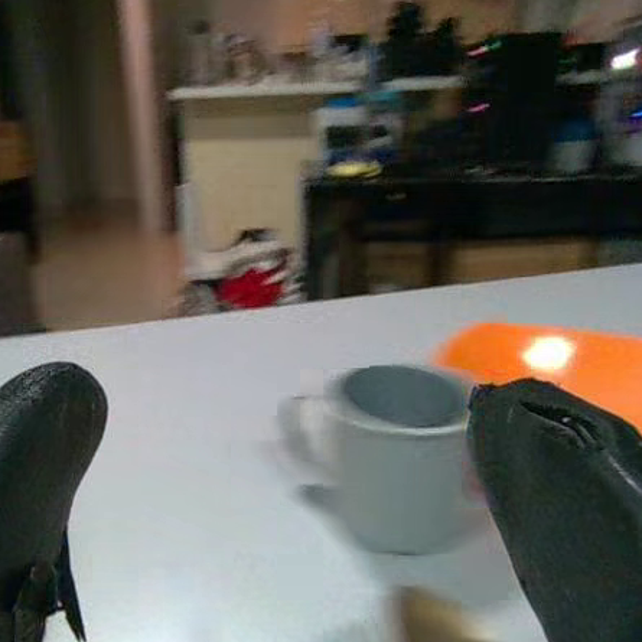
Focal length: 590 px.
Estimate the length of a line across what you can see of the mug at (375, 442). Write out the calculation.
Actual size ≈ 10.6 cm
Opposite edges: (371, 367), (383, 552)
Apparent size = sqrt((383 - 371)^2 + (552 - 367)^2) = 185 px
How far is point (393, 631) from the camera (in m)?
0.27
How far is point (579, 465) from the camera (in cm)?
7.2
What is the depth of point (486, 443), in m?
0.09
